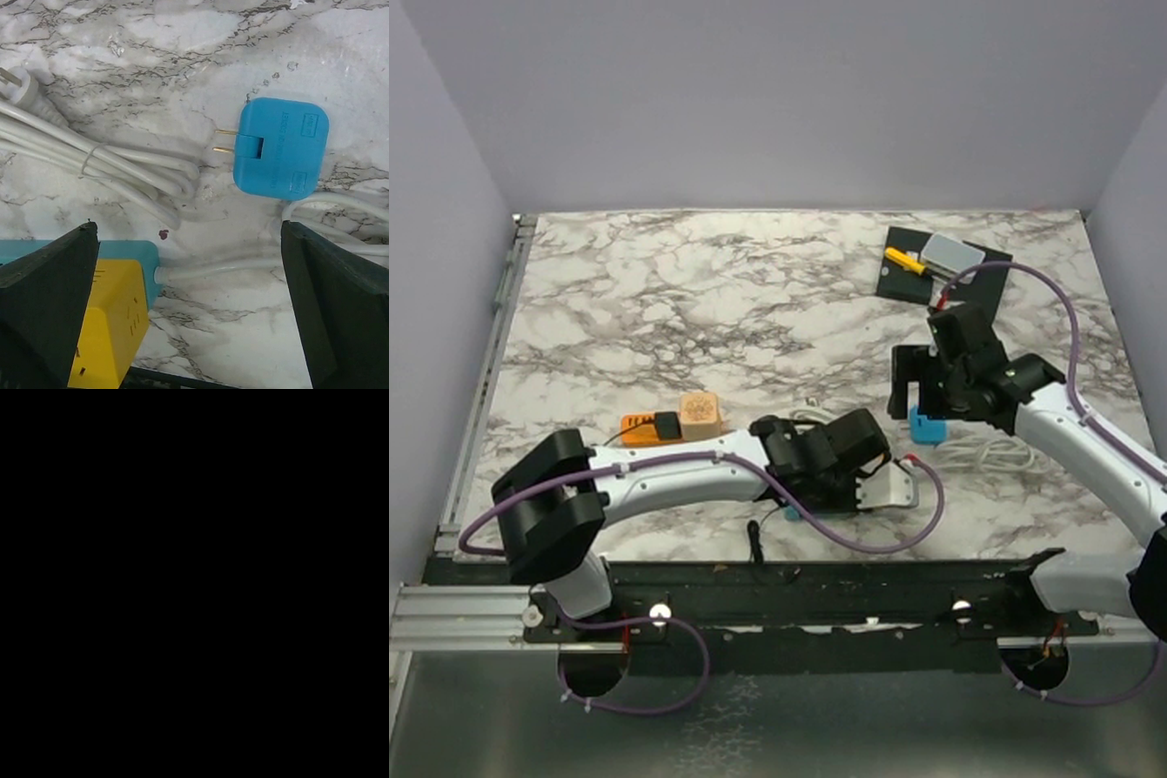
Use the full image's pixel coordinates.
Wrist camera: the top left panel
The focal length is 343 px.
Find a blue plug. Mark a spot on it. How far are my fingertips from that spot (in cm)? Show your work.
Where the fingertips would meet: pixel (190, 231), depth ≈ 14.9 cm
Blue plug: pixel (279, 149), depth ≈ 22.2 cm
Forward = object depth - fingertip depth = 22.2 - 14.9 = 7.3 cm
Right of the fingertips ≈ 5.5 cm
Down from the fingertips ≈ -4.3 cm
Straight-line distance = √(forward² + right² + down²) = √(7.3² + 5.5² + (-4.3)²) = 10.1 cm
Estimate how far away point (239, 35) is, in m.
0.22
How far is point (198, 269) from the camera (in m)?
0.27
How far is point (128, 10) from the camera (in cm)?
23.0
